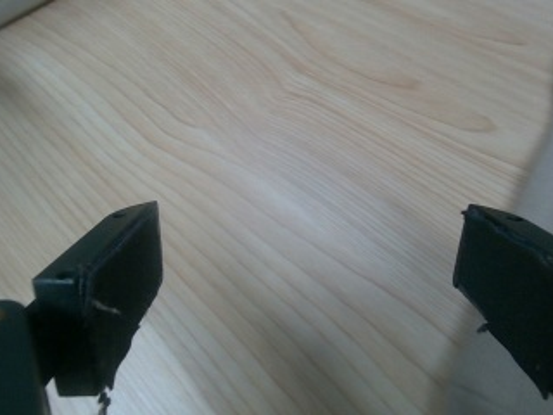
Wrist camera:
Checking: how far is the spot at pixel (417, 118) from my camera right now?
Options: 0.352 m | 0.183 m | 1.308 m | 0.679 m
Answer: 0.183 m
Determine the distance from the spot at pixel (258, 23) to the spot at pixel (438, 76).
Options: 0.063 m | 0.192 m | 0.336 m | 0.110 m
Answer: 0.110 m
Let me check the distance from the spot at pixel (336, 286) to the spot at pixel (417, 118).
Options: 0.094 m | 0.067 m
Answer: 0.094 m
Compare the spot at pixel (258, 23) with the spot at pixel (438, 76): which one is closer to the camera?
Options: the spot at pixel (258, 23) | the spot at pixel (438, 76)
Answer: the spot at pixel (438, 76)
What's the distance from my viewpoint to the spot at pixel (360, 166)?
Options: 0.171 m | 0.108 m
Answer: 0.171 m
